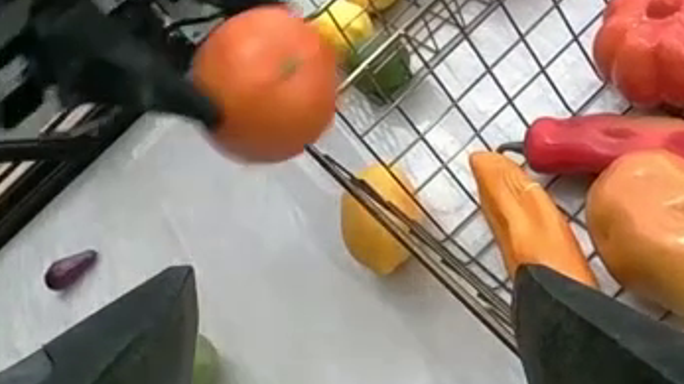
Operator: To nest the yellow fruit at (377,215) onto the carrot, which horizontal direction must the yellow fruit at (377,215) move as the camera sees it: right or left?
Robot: Right
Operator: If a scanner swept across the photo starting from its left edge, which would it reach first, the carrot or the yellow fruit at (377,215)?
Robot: The yellow fruit
